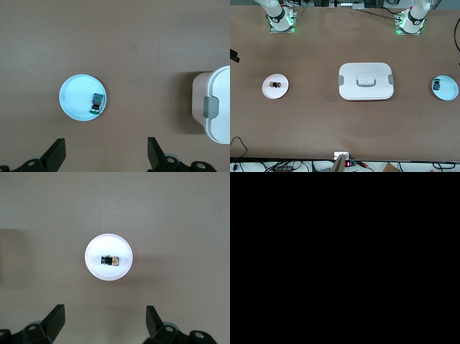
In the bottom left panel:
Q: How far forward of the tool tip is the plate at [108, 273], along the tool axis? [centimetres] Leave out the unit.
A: 39.6
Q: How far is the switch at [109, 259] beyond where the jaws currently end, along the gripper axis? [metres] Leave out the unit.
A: 0.366
